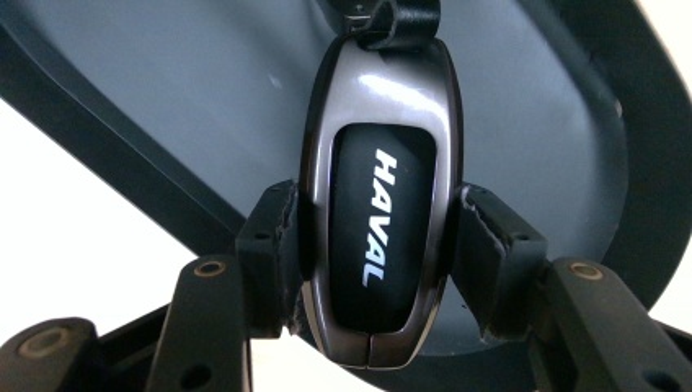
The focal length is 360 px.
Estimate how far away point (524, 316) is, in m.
0.073
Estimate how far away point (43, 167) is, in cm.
13.8
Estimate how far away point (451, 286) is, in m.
0.163
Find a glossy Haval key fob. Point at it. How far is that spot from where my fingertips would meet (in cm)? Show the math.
Where the fingertips would meet: at (373, 216), depth: about 11.2 cm
Glossy Haval key fob: at (381, 167), depth: about 8.0 cm
Forward = object depth - fingertip depth = 8.0 - 11.2 = -3.2 cm
Right of the fingertips: about -0.1 cm
Down from the fingertips: about -1.3 cm
Distance = sqrt(forward^2 + right^2 + down^2) = sqrt((-3.2)^2 + (-0.1)^2 + (-1.3)^2) = 3.5 cm
